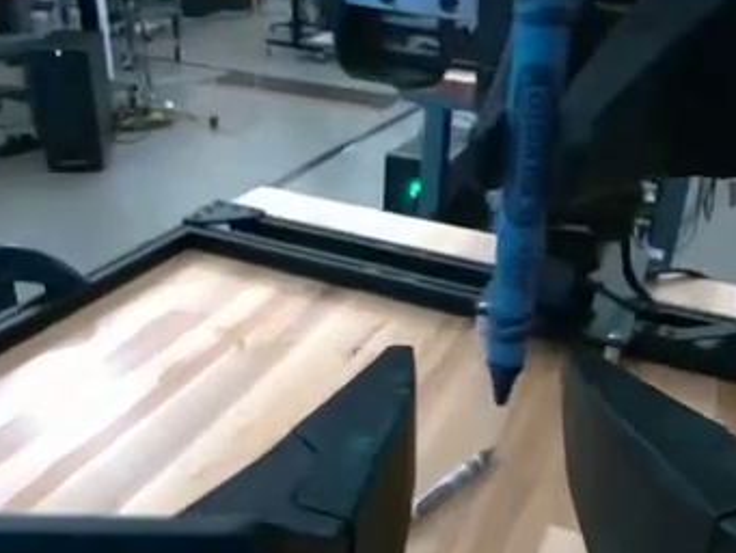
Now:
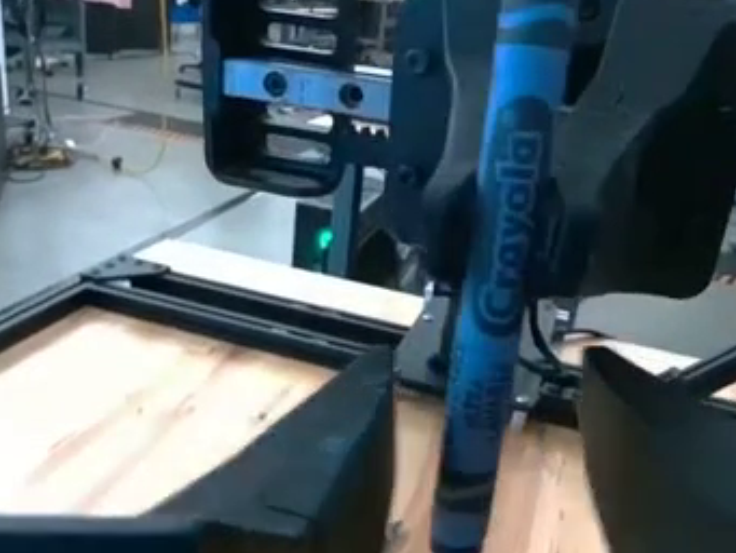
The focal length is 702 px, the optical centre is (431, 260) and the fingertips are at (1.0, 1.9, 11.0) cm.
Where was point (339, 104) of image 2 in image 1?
[440, 10]
